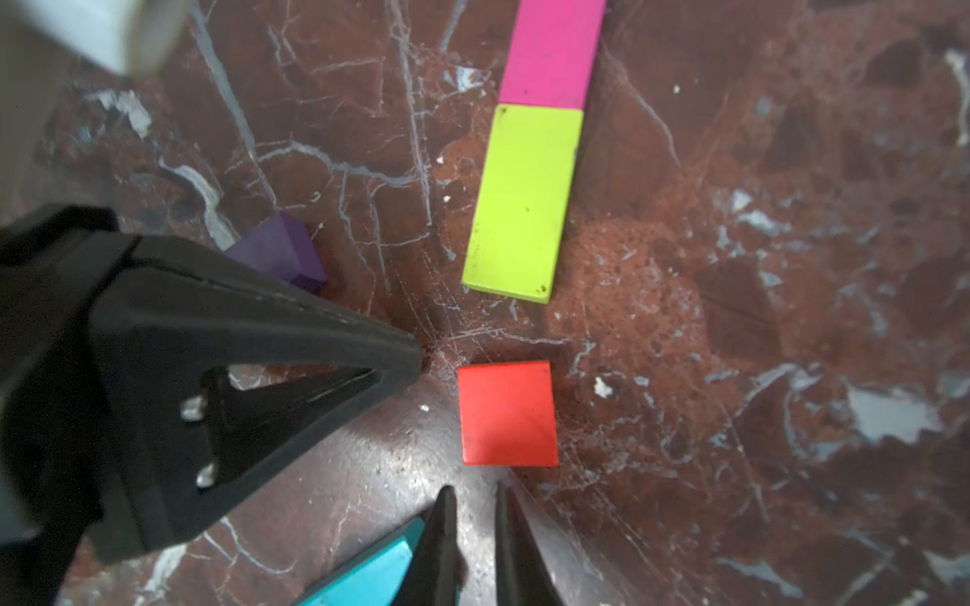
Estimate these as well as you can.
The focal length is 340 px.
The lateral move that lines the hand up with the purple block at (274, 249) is eight centimetres left.
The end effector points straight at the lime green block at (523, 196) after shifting two centimetres right and seven centimetres up.
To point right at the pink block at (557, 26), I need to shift three centimetres right and eleven centimetres up.
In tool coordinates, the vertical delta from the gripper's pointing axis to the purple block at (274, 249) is five centimetres up.
